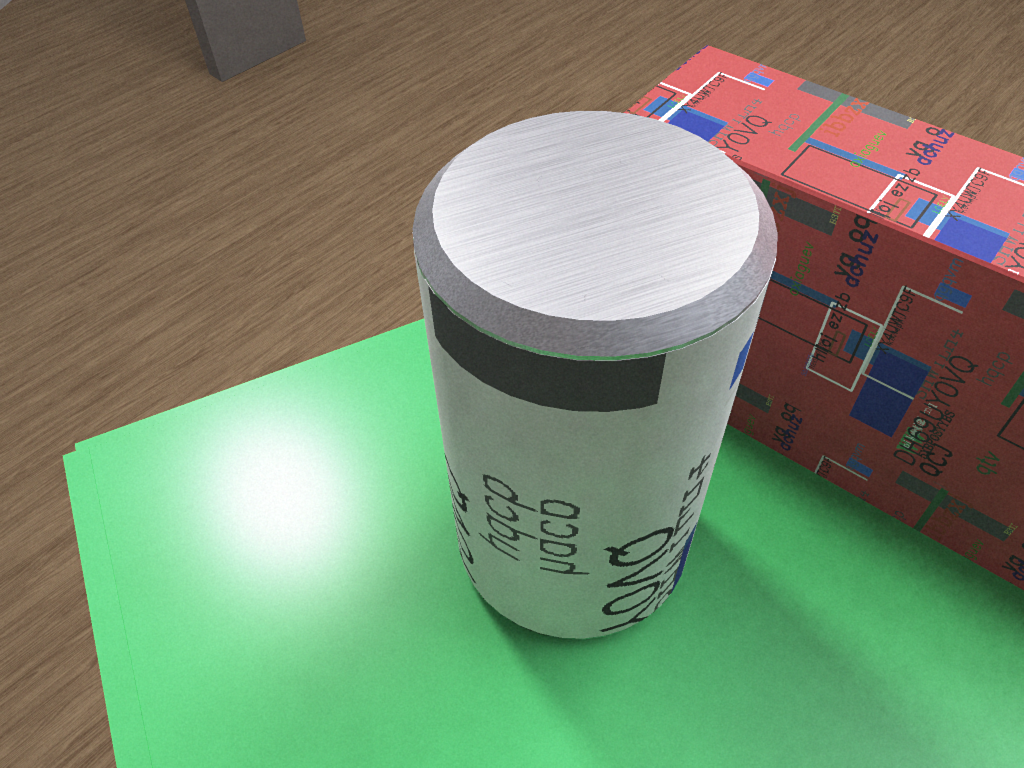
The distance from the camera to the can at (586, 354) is 132 mm.
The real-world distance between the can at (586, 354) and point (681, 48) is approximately 2976 mm.
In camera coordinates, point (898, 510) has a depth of 242 mm.
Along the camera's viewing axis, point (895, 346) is 206 mm out.
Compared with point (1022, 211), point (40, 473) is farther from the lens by 1610 mm.
